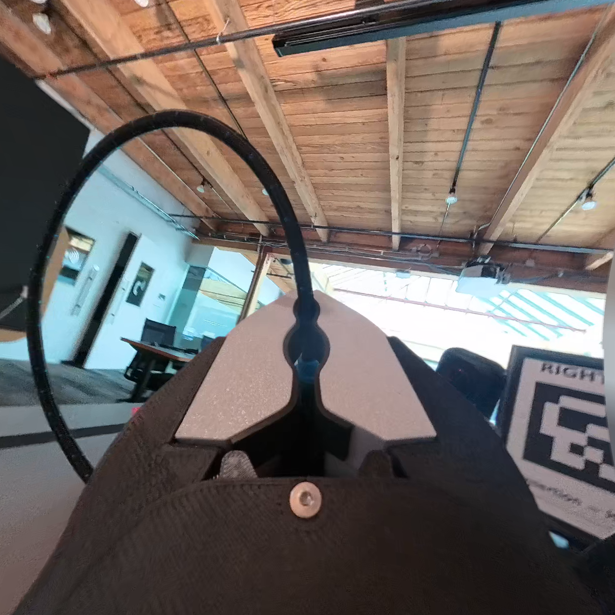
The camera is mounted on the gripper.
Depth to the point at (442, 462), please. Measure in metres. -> 0.06 m
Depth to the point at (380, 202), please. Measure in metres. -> 3.89 m
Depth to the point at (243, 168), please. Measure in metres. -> 4.03 m
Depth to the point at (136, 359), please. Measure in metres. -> 2.78 m
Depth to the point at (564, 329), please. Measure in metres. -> 4.35 m
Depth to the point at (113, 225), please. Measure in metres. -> 4.52 m
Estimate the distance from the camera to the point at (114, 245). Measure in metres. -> 4.59 m
